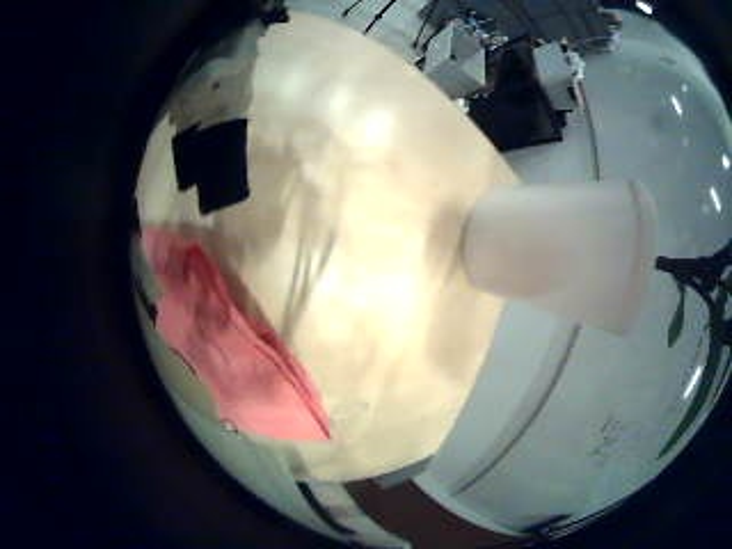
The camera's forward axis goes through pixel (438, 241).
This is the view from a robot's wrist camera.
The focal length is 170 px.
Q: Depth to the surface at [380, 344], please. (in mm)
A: 166mm
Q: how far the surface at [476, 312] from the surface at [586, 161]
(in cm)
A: 93.6cm
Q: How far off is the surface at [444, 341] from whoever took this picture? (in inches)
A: 9.2in
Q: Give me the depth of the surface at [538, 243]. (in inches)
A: 6.0in
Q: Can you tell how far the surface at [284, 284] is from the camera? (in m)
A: 0.104m
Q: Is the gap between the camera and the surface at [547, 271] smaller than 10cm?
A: Nope
